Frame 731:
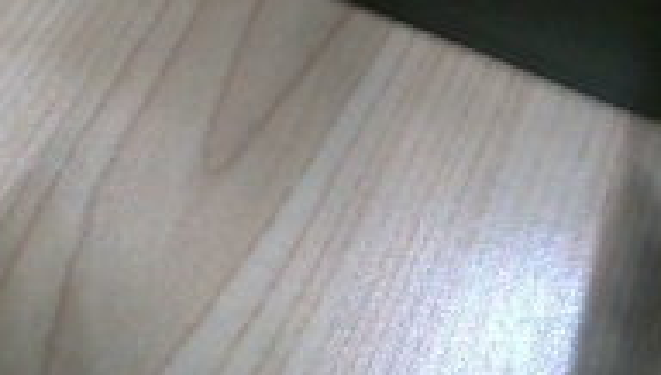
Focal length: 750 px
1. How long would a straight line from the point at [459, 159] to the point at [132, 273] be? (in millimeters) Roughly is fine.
46 mm
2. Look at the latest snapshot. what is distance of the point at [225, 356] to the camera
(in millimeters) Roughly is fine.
93 mm
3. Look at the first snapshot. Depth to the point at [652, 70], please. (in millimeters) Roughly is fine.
97 mm
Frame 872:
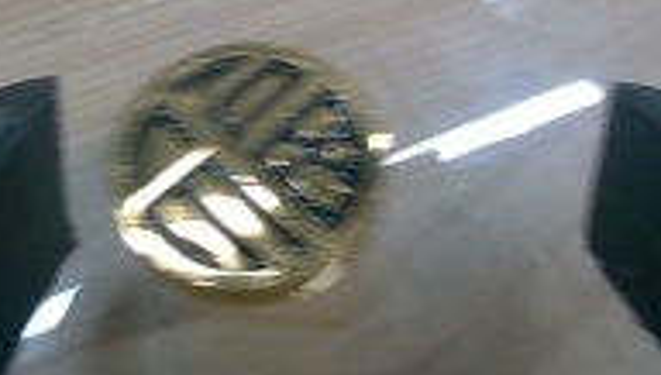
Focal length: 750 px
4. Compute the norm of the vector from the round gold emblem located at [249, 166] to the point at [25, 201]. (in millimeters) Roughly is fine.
26 mm
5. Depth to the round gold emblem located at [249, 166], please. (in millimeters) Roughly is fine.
88 mm
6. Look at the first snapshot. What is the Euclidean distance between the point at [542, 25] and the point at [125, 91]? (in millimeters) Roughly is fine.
57 mm
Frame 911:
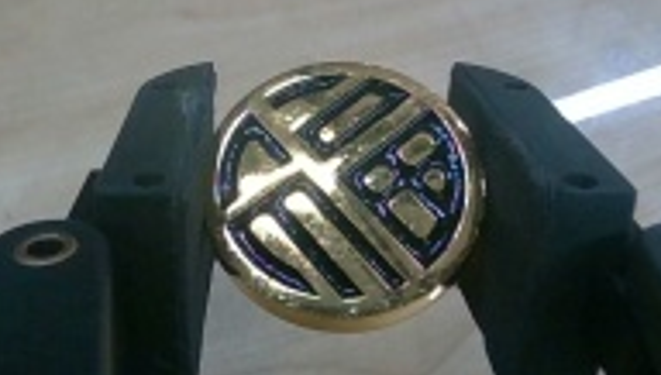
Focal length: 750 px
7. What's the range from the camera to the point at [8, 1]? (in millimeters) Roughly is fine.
204 mm
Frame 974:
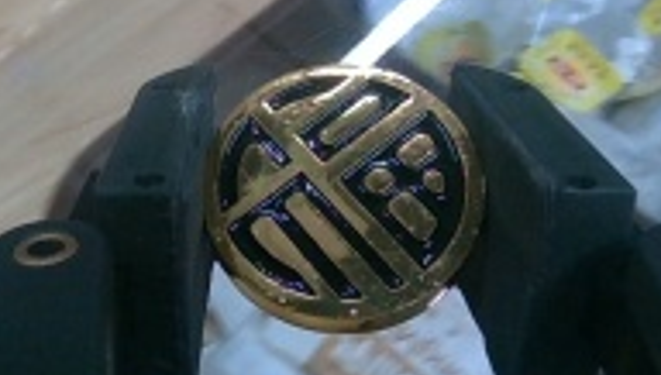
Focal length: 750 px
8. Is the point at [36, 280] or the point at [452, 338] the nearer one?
The point at [36, 280]
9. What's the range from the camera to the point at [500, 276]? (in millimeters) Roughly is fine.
88 mm
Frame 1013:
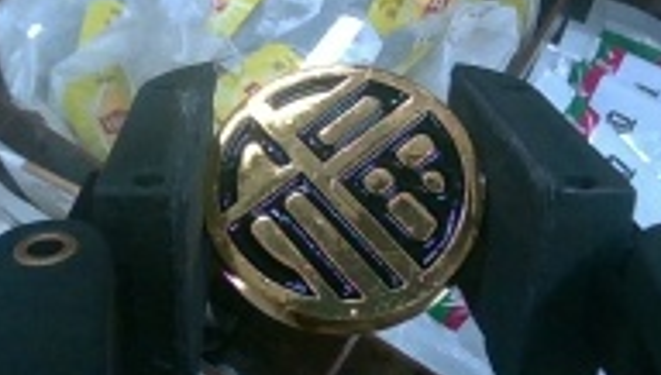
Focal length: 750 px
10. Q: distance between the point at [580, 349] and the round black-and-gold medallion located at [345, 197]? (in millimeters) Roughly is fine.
31 mm
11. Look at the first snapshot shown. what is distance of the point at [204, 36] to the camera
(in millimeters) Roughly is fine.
106 mm
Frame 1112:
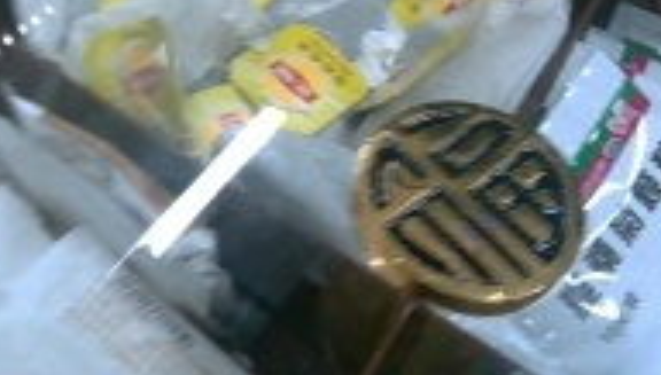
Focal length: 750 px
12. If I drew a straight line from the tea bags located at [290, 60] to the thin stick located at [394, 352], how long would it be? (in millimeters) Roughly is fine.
84 mm
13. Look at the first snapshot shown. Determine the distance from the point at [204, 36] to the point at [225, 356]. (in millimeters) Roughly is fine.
45 mm
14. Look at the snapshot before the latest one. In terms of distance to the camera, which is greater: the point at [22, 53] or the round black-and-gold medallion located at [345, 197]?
The point at [22, 53]
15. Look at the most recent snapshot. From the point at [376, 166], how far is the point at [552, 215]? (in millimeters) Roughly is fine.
25 mm
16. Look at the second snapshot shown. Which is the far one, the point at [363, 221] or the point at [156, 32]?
The point at [156, 32]
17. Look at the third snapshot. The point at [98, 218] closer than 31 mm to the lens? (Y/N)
N
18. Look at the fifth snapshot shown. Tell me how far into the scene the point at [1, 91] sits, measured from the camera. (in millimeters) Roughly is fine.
176 mm
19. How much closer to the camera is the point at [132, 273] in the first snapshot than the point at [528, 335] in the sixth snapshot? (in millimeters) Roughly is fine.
54 mm
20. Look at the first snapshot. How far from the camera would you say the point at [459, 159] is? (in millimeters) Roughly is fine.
104 mm
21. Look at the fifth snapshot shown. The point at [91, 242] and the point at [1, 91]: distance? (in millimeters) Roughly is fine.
122 mm
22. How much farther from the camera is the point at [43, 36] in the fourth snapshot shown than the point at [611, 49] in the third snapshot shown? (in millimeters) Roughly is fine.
99 mm
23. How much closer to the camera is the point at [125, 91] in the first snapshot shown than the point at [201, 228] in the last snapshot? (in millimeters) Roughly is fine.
46 mm
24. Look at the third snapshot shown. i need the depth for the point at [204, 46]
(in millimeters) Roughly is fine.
197 mm
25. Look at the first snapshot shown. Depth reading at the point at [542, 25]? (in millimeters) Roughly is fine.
97 mm
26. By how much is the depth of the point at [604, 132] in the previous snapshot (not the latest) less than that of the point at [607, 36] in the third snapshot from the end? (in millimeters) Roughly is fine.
99 mm
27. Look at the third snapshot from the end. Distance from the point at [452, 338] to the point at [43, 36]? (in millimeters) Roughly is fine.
203 mm
